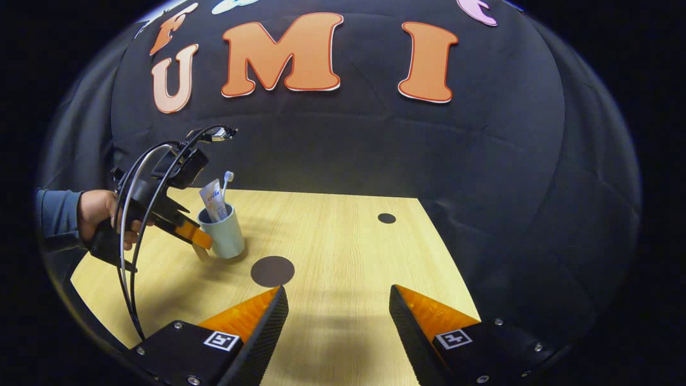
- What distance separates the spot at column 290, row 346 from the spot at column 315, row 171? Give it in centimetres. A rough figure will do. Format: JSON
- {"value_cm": 49}
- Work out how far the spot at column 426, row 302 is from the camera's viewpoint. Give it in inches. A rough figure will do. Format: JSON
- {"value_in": 4}
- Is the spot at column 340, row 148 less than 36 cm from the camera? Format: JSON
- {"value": false}
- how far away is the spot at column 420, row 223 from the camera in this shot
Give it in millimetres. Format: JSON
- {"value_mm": 491}
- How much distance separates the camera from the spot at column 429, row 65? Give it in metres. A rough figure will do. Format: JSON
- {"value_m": 0.36}
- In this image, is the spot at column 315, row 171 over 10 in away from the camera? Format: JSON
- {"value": true}
